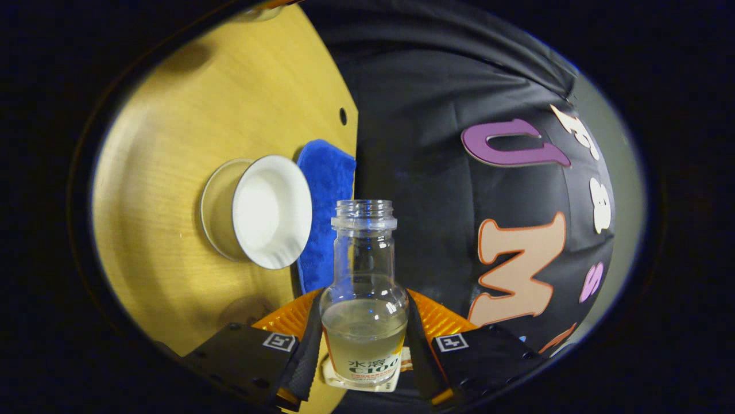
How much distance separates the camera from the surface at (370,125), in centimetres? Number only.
57.1

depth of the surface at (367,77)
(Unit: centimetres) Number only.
55.0

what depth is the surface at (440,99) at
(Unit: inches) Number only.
19.7

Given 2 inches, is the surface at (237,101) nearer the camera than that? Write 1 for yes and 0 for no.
0

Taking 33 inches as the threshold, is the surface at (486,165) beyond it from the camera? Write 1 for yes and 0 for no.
0

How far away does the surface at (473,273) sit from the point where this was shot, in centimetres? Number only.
40.9

